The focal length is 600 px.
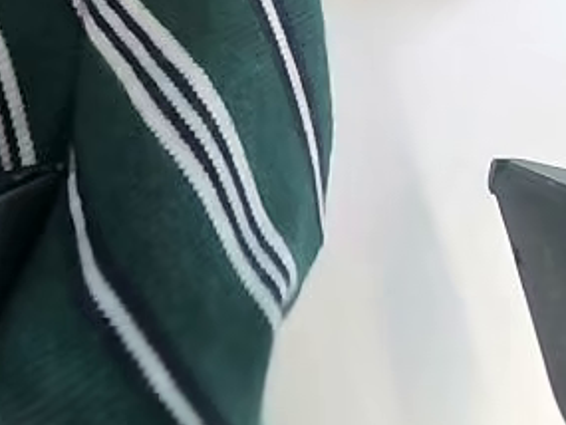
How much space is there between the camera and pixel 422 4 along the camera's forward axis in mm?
145

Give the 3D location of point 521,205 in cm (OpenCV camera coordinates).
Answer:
(3.6, -0.1, 9.3)

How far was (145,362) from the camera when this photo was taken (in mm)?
71

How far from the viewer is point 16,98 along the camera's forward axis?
9.0 centimetres

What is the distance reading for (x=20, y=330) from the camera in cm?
7.2

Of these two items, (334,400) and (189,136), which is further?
(334,400)

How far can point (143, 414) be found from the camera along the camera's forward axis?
0.231 feet

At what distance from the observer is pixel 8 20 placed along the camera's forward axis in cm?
9.1

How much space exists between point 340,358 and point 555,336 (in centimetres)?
3.8

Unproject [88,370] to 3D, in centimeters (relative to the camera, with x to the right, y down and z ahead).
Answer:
(-2.2, 1.8, 7.0)

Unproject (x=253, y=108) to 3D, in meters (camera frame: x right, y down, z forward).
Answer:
(-0.004, -0.014, 0.082)

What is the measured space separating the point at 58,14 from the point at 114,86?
0.025 metres

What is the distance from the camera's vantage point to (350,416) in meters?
0.108

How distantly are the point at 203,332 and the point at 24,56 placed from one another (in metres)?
0.053

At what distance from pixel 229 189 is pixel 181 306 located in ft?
0.053

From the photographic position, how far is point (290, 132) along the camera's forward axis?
0.284 feet

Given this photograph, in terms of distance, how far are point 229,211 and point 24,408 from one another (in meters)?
0.033

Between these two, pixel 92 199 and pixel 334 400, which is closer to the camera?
pixel 92 199

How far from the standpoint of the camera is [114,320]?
0.071 metres

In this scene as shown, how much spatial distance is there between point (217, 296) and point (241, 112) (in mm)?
25
